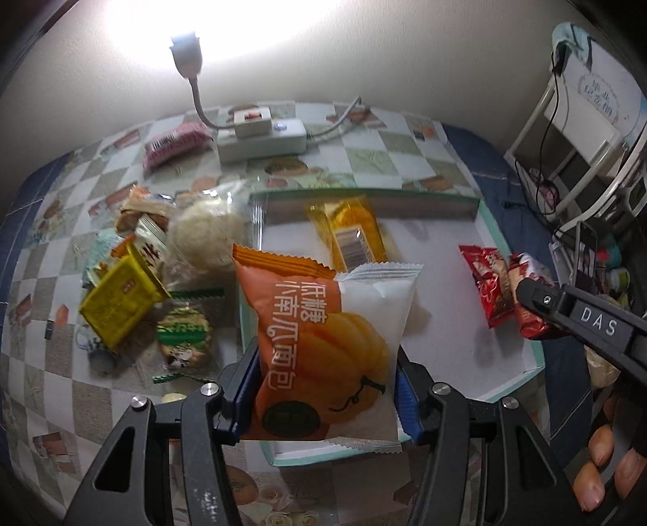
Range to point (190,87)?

It's about 29.4 cm away.

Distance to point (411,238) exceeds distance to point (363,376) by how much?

Point (411,238) is farther by 17.1 cm.

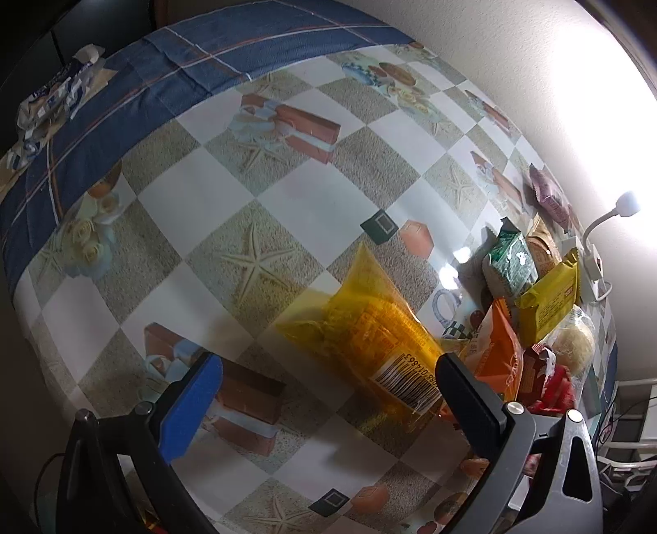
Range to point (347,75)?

It's about 20.5 cm away.

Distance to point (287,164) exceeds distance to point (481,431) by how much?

Point (287,164) is farther by 10.3 cm.

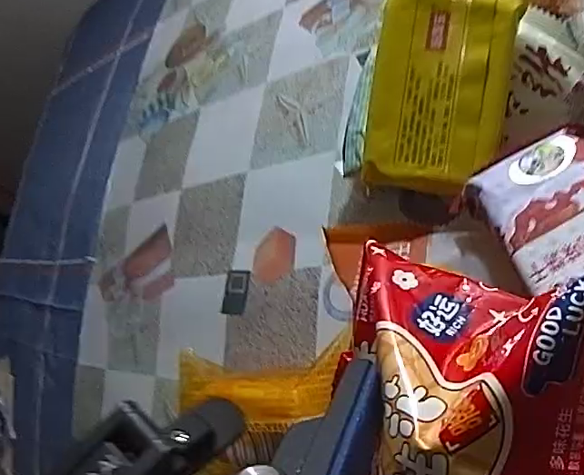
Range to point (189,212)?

It's about 36.3 cm away.

